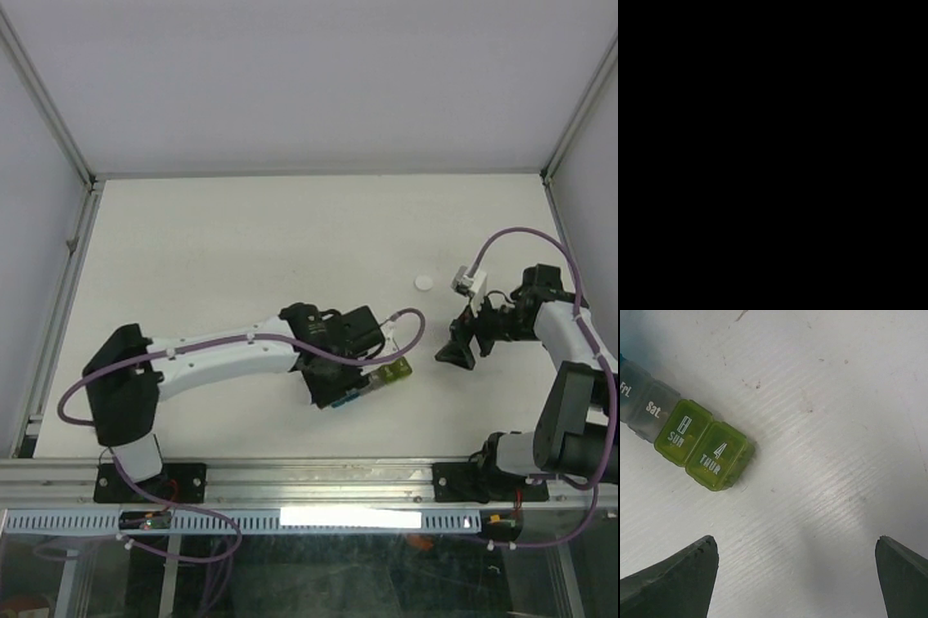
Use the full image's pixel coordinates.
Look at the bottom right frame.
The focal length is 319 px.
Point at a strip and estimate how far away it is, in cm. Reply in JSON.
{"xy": [705, 449], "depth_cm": 20.5}
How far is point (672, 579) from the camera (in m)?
0.10
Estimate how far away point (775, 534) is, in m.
0.22
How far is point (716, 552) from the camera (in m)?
0.15
